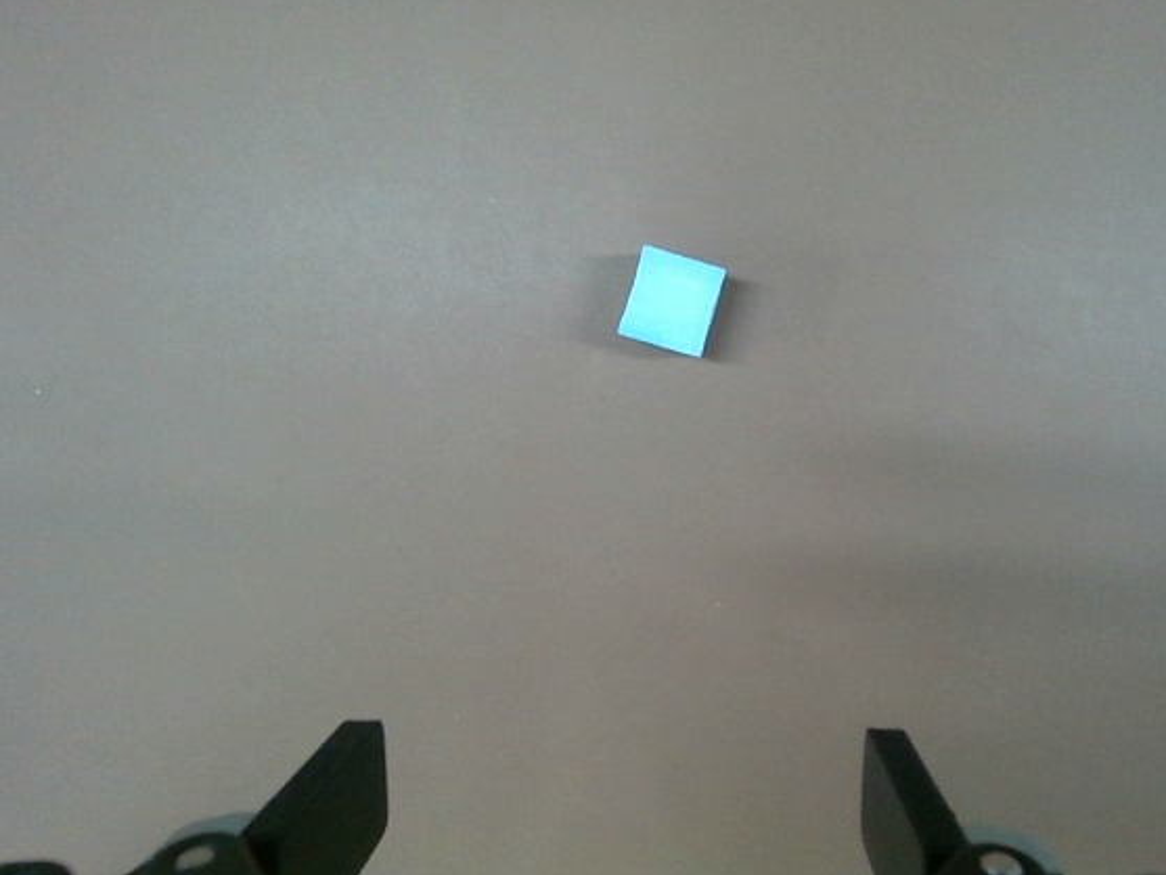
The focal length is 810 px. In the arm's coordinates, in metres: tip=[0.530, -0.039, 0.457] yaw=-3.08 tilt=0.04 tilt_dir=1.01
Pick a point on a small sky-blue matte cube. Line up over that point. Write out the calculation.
Small sky-blue matte cube: at (677, 289)
Spot straight below the gripper: (677, 476)
Gap right in the picture ≈ 0.003 m
Gap up in the picture ≈ 0.133 m
Picture right, in the arm's axes = (cos(yaw), sin(yaw)) = (cos(-3.08), sin(-3.08)) = (-0.998, -0.062)
Picture up, in the arm's axes = (-sin(yaw), cos(yaw)) = (0.062, -0.998)
Move = gap right * picture right + gap up * picture up = 0.003 * (-0.998, -0.062) + 0.133 * (0.062, -0.998) = (0.005, -0.133) m
New position = tip + move = (0.530, -0.039) + (0.005, -0.133) = (0.535, -0.172) m
Length of the move = sqrt(0.005^2 + (-0.133)^2) = 0.133 m
Lined up already (within 0.02 m)? 0.133 >= 0.02, so no
